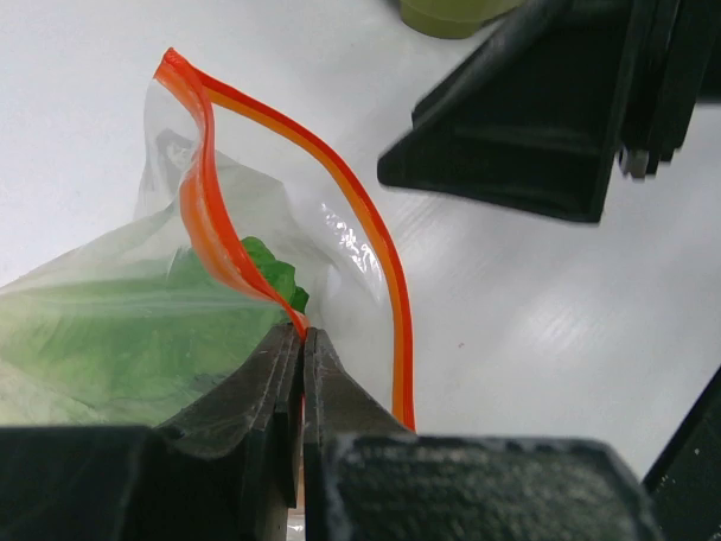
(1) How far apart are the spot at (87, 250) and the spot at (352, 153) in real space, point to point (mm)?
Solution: 208
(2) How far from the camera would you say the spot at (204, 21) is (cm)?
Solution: 42.9
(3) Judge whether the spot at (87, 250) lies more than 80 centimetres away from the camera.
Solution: no
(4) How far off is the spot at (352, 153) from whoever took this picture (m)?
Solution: 0.406
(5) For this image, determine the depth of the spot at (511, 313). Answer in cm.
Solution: 38.0
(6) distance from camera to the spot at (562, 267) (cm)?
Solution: 40.1
